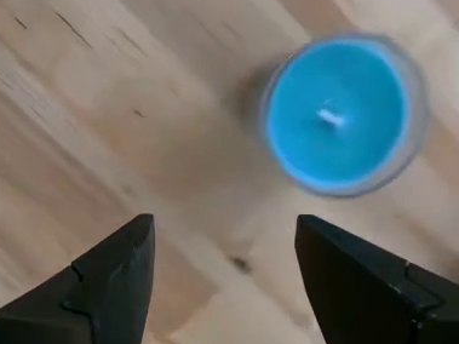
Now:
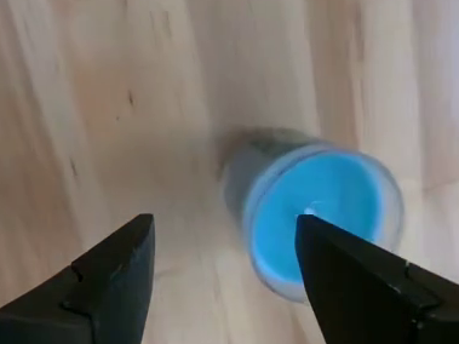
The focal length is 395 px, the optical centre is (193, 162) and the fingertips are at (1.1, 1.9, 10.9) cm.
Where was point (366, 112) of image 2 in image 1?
out of view
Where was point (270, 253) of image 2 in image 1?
[307, 165]
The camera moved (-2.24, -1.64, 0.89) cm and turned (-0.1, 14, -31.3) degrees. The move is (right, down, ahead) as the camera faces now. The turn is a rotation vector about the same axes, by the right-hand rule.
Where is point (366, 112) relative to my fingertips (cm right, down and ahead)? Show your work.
In image 1: out of view, so can't triangulate
Depth ≈ 16.1 cm
Right of the camera = (x - centre x) · depth / focal length = (366 - 193) · 16.1 / 395 = 7.1 cm
Down from the camera = (y - centre y) · depth / focal length = (112 - 162) · 16.1 / 395 = -2.0 cm
Offset = (right, down, depth) - fingertips = (7.1, -2.0, 16.1) - (1.1, 1.9, 10.9) = (6.0, -3.9, 5.2) cm
Would closing now pinch that exact spot? no
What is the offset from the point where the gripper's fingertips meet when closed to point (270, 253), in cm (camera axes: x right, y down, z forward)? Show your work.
In image 1: (307, 165)
Lens distortion: small
Corrected for the turn = (307, 165) rotated by (0.1, -14, 31.3) degrees = (195, 196)
Disparity in x = 195 - 270 = -75 px
Pixels from centre = 195 - 193 = 2 px
Depth = (focal length · move right - pixels from centre · move ahead) / disparity = (395 · (-2.24) - 2 · 0.89) / (-75) = (-884.8 - 1.78) / (-75) = -886.58 / (-75) = 11.8 cm
Right of the camera = (x - centre x) · depth / focal length = (270 - 193) · 11.8 / 395 = 2.3 cm
Down from the camera = (y - centre y) · depth / focal length = (253 - 162) · 11.8 / 395 = 2.7 cm
Offset = (right, down, depth) - fingertips = (2.3, 2.7, 11.8) - (1.1, 1.9, 10.9) = (1.2, 0.8, 0.9) cm
Would closing now pinch that exact spot? maybe
